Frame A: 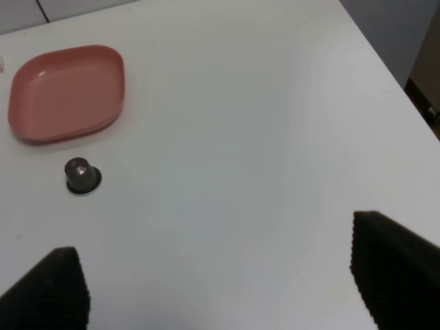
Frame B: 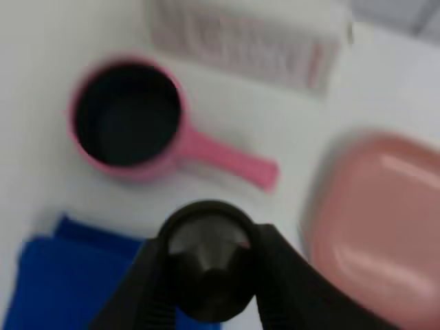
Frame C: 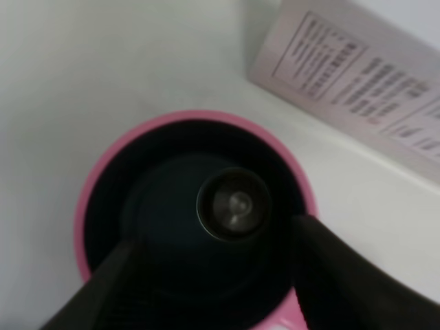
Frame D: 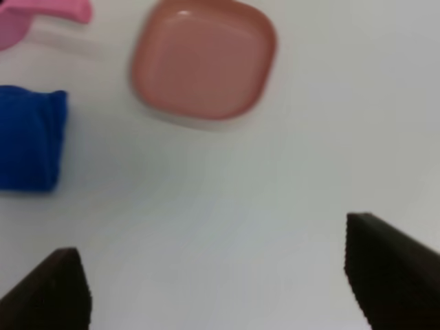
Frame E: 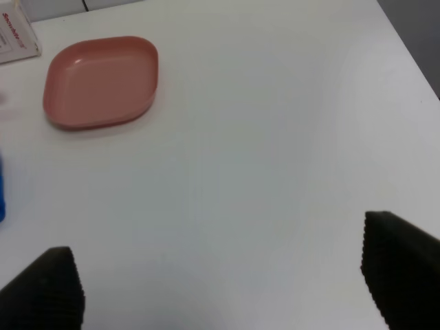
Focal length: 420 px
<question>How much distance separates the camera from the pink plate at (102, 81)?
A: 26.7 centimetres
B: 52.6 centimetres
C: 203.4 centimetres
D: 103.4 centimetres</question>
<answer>B: 52.6 centimetres</answer>
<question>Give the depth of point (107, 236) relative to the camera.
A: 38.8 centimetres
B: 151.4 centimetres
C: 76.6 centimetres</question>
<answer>A: 38.8 centimetres</answer>
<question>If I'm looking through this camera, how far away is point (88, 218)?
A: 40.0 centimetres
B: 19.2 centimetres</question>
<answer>A: 40.0 centimetres</answer>
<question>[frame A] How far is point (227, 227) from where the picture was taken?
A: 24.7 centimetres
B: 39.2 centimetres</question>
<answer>B: 39.2 centimetres</answer>
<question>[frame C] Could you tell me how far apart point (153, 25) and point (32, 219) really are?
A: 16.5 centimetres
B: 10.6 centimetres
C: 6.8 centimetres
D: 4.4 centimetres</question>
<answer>B: 10.6 centimetres</answer>
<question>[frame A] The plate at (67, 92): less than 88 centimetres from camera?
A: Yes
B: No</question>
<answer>A: Yes</answer>
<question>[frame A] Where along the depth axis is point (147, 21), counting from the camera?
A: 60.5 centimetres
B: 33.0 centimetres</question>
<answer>A: 60.5 centimetres</answer>
